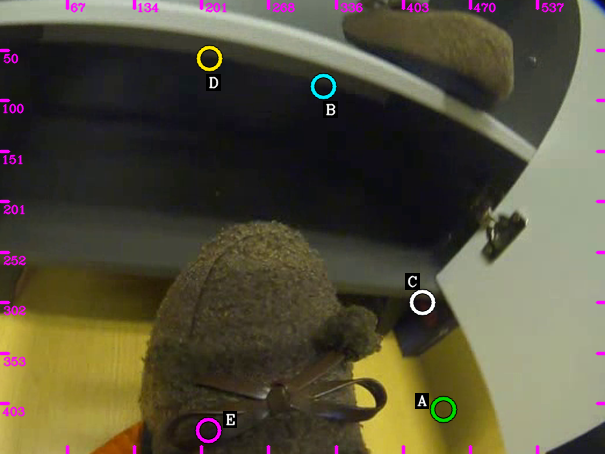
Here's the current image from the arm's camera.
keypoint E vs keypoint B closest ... Keypoint E.
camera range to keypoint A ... 18.7 inches.
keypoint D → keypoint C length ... 19.0 inches.
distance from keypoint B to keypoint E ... 20.7 inches.
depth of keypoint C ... 21.0 inches.
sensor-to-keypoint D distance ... 17.6 inches.
